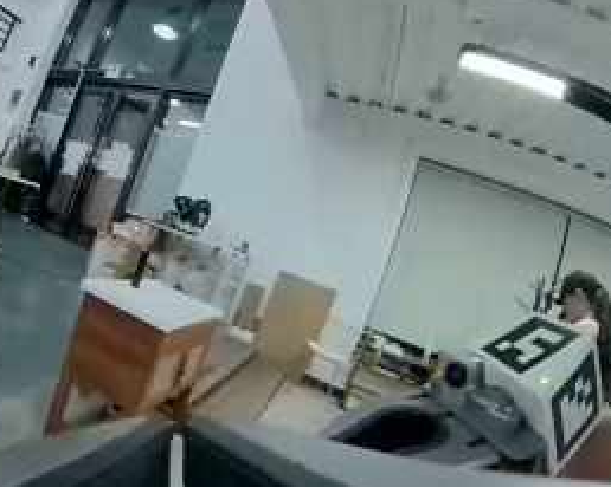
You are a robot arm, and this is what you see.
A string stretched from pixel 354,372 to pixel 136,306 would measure 278cm.
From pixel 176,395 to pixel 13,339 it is 91cm.
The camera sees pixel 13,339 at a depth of 135cm.
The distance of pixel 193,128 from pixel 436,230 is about 320cm.
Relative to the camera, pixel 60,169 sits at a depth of 468cm.
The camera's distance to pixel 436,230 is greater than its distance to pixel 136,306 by 261cm.
